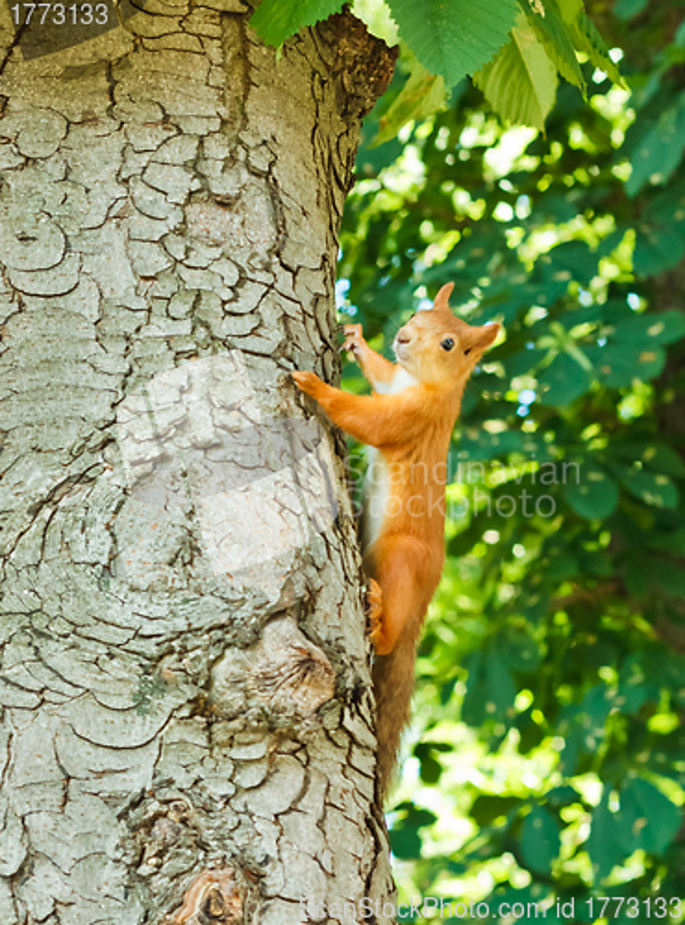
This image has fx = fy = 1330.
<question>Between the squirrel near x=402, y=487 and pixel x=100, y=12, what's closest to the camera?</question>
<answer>That would be pixel x=100, y=12.</answer>
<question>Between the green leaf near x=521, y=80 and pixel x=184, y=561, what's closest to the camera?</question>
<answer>That would be pixel x=184, y=561.</answer>
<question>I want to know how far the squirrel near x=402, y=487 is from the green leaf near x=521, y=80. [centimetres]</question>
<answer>Just about 26.1 cm.</answer>
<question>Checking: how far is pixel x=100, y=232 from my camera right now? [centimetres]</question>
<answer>Looks like 64.2 cm.</answer>
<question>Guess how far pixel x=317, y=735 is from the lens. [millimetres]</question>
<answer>605 mm, roughly.</answer>
